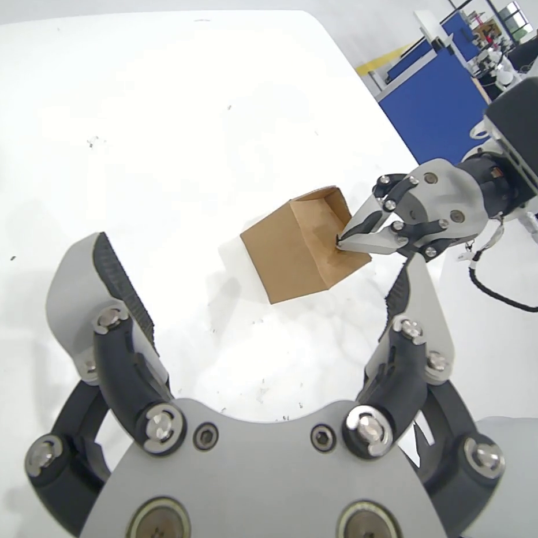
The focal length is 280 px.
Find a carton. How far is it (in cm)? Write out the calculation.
Pixel: (291, 256)
Endpoints: (286, 203), (325, 290)
Span in pixels = √((325 − 286)² + (290 − 203)²) = 95 px
Physical span ≈ 8.0 cm
Distance = focal length × physical span / span in pixels = 280 × 8.0 / 95 = 23.6 cm
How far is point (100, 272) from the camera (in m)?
0.082
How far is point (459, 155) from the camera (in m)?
1.023
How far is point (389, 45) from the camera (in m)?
3.315
